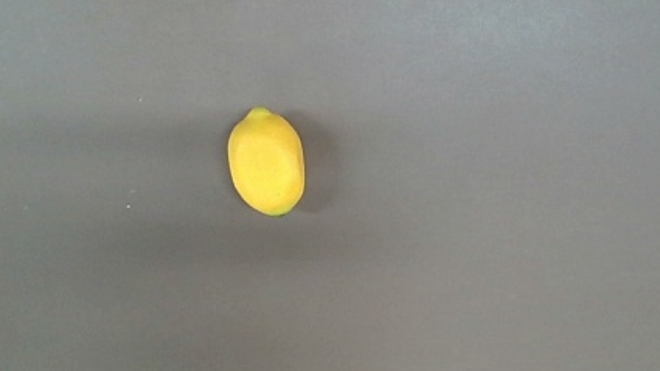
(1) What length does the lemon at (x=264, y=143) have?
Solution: Around 0.086 m
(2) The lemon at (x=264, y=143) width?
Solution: Around 0.060 m
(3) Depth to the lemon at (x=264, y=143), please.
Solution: Around 0.480 m
